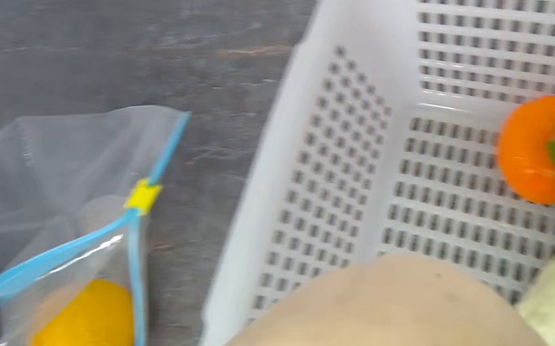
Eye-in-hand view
What's the camera depth reading for the yellow-red peach at <83, 329> (centimeters)? No need to be exact. Write numbers in words.
thirty-one centimetres
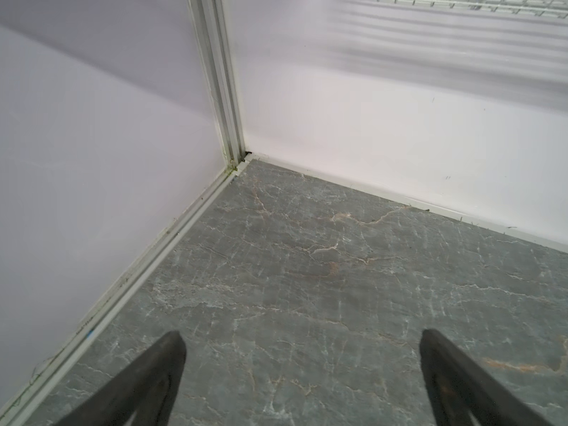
What's the camera depth reading for point <213, 59> (centimeters)? No need to be exact. Write numbers in words.
thirty-nine centimetres
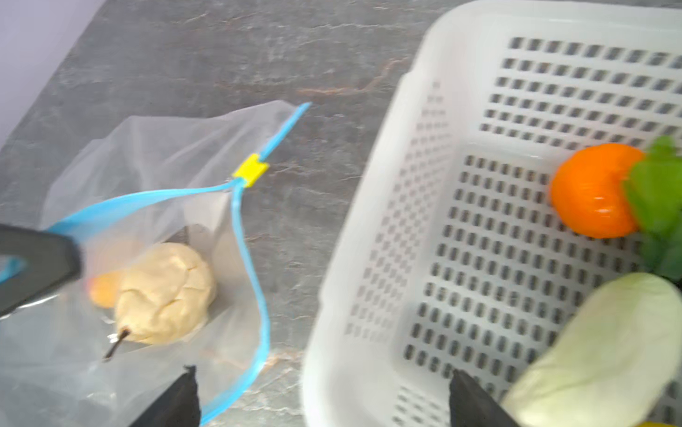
What's the camera depth reading for the basket at <549, 15> (centimeters)? No need to be exact. Write numbers in words.
nineteen centimetres
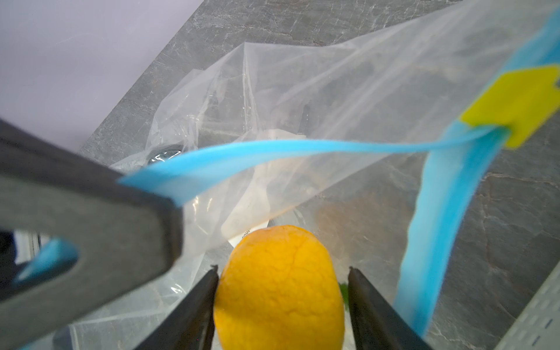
What's the camera depth reading for the yellow-red peach at <278, 288> (centimeters)? No need to be exact. Write numbers in words.
seven centimetres
